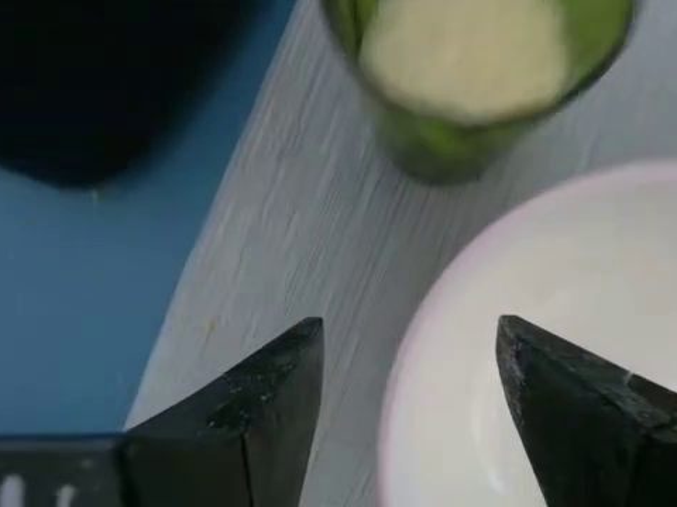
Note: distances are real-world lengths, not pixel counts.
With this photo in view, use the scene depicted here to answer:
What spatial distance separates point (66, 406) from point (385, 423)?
19.2cm

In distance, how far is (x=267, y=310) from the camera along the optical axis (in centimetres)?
24.0

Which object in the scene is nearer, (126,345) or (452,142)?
(452,142)

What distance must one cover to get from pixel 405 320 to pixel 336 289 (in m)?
0.039

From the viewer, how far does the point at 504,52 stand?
5.97 inches

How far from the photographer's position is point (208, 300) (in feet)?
0.802

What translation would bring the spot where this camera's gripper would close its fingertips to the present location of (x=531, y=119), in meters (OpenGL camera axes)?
(0.036, 0.059, -0.020)

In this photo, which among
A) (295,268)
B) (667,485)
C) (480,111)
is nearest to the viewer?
(667,485)

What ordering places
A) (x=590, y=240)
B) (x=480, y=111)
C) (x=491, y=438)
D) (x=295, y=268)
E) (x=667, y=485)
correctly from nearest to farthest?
(x=667, y=485), (x=480, y=111), (x=590, y=240), (x=491, y=438), (x=295, y=268)

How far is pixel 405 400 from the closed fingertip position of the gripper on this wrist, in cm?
4.9

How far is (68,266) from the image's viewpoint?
0.255m

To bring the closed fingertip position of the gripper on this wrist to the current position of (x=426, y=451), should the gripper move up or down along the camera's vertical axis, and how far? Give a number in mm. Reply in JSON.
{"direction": "down", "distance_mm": 52}

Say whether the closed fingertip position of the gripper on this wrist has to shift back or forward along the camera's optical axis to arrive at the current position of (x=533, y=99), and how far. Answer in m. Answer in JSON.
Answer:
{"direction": "forward", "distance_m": 0.022}

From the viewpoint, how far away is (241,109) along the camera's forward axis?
0.255 m

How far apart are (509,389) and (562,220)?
0.086 meters

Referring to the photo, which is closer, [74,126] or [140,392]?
[74,126]

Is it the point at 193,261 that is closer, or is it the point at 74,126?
the point at 74,126

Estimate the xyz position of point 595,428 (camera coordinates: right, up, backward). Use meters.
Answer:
(0.039, -0.026, -0.065)

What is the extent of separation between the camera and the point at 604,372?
7.1cm

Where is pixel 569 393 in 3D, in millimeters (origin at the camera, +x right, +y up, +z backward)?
(38, -23, -72)

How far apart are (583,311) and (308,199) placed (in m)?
0.149

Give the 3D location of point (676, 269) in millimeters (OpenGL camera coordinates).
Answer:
(140, -7, -177)

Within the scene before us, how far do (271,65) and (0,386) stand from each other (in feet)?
0.737

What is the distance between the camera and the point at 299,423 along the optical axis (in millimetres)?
81

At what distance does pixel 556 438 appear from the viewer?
77 millimetres

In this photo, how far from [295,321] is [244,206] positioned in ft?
0.221

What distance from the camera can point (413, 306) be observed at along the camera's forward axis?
0.229m
